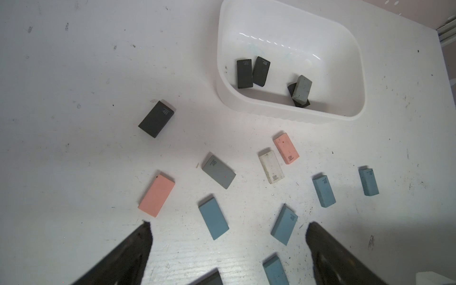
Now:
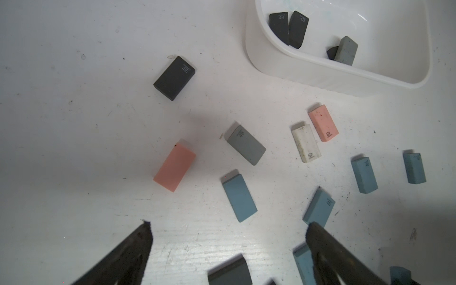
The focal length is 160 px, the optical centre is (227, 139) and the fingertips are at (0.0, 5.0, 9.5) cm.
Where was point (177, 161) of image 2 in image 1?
[158, 190]
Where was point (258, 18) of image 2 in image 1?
[219, 73]
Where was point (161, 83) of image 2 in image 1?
[144, 124]
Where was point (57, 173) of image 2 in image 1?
[53, 207]
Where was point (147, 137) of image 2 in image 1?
[133, 171]
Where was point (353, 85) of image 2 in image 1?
[305, 118]
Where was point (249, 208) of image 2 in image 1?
[222, 227]
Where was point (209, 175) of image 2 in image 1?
[187, 200]
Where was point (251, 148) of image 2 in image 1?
[222, 175]
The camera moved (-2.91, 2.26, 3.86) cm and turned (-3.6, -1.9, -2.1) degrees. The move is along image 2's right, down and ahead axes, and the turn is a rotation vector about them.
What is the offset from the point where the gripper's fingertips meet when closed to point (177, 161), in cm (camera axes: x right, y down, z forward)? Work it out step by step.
Match in image 1: (158, 190)
Lens distortion: small, but non-square pixels can throw off triangulation
Depth by eye ≈ 17.3 cm
Right of the camera = (x − centre x) × depth / focal length = (177 − 227) × 17.3 / 160 = -5.4 cm
Down from the camera = (y − centre y) × depth / focal length = (161 − 139) × 17.3 / 160 = 2.4 cm
Offset = (right, down, depth) − fingertips = (-5.4, 2.4, 17.3) − (0.0, 5.0, 9.5) = (-5.4, -2.6, 7.8) cm
If I closed now, would that point be between the fingertips? no
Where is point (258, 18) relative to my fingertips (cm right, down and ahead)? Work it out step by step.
Match in image 1: (219, 73)
Lens distortion: small
Without the rotation = (219, 73) rotated by (3.6, 1.9, 2.1) degrees = (227, 61)
Parallax in y = 61 − 18 = 43 px
Pixels from centre = 61 − 139 = -78 px
Depth = (focal length × move down − pixels from centre × move ahead) / parallax = (160 × 2.26 − (-78) × 3.86) / 43 = (361.6 − (-301.08)) / 43 = 662.68 / 43 = 15.4 cm
Right of the camera ≈ 3.0 cm
Down from the camera ≈ -10.9 cm
Offset = (right, down, depth) − fingertips = (3.0, -10.9, 15.4) − (0.0, 5.0, 9.5) = (3.0, -15.9, 5.9) cm
If I closed now, would that point be between the fingertips? no
